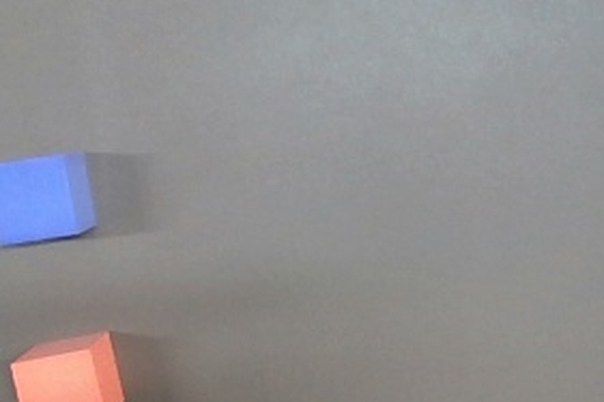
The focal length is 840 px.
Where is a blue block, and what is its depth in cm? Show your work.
Location: (39, 194)
Opposite edges: (33, 157), (46, 240)
Size in pixels = sqrt((46 - 33)^2 + (240 - 157)^2) = 84 px
Actual size ≈ 6.1 cm
Depth = focal length * actual size / size in pixels = 840 * 6.1 / 84 = 61.0 cm
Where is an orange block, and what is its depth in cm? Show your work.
Location: (67, 383)
Opposite edges: (17, 396), (116, 376)
Size in pixels = sqrt((116 - 17)^2 + (396 - 376)^2) = 101 px
Actual size ≈ 7.5 cm
Depth = focal length * actual size / size in pixels = 840 * 7.5 / 101 = 62.4 cm
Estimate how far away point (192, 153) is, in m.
0.66
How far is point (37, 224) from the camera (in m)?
0.60
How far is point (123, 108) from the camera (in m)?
0.66
